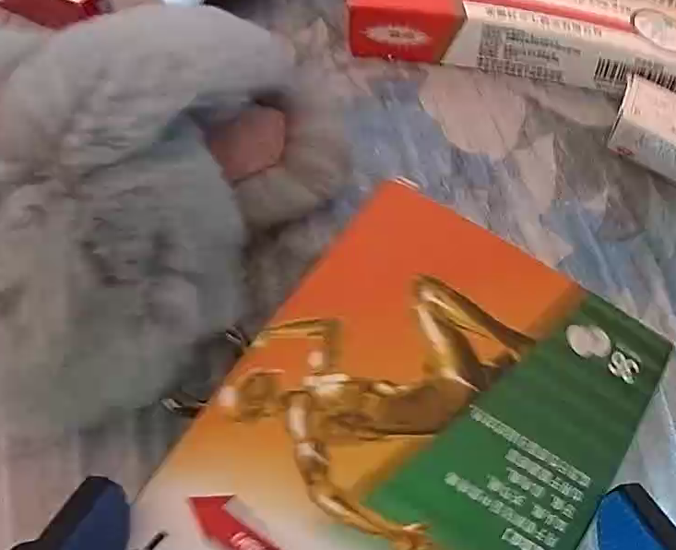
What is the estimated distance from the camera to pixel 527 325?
0.410ft

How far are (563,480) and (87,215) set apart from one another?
0.116 m

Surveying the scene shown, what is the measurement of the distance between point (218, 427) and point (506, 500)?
0.209 feet

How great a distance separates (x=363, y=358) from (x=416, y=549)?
0.043 m

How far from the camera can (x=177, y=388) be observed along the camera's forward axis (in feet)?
0.449

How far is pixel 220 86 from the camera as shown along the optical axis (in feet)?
0.430

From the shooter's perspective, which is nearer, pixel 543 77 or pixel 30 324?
pixel 30 324

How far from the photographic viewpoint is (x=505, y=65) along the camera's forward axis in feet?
0.599

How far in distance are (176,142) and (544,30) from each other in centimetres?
12.6

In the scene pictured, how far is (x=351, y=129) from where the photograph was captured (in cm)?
17.4

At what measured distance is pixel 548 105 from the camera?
17.8 cm

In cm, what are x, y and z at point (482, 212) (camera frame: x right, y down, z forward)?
(4.1, -1.8, 15.8)

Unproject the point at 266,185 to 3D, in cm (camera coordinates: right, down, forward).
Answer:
(-1.9, -2.4, 15.1)

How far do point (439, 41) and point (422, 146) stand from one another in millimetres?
43

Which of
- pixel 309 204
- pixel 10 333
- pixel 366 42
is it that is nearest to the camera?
pixel 10 333

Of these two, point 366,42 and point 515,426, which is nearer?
point 515,426

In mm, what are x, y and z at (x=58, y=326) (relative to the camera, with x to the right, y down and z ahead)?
(-59, 10, 110)

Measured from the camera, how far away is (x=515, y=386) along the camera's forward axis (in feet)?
0.389

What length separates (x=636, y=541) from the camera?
0.276 ft

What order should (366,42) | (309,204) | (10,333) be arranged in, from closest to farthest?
(10,333), (309,204), (366,42)

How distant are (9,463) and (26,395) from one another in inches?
1.26

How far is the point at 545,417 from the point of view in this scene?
0.115 m

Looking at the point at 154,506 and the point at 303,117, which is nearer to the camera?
the point at 154,506
